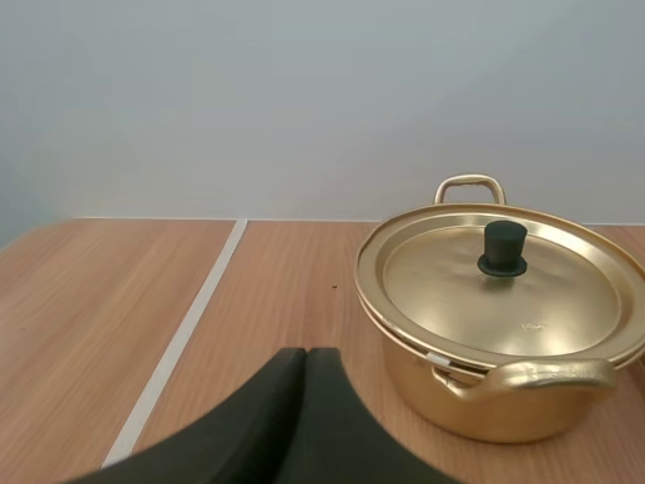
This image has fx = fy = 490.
(1) Can you measure point (165, 290) to point (367, 134)? Report lengths in mm. Tell me briefly.
Solution: 226mm
(2) Measure point (515, 418) to point (205, 311), straight line. Report lengths in mm. Tell me briefly.
Solution: approx 240mm
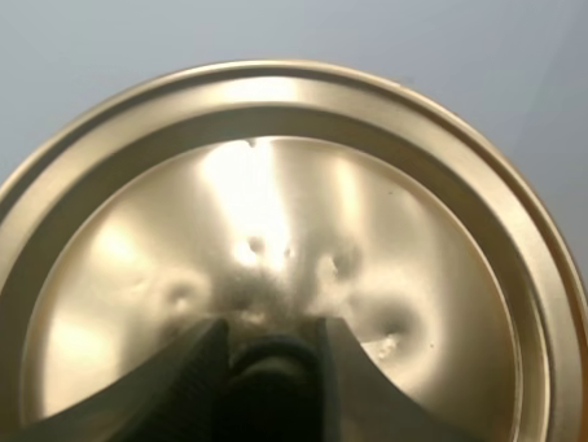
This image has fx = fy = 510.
(3) Can you measure point (457, 278) to point (36, 79)? Report lengths in mm. Tell me briefly.
Solution: 355mm
(4) Measure point (473, 303) to point (153, 262), straight line. Report lengths in mm. Tell me briefly.
Solution: approx 92mm
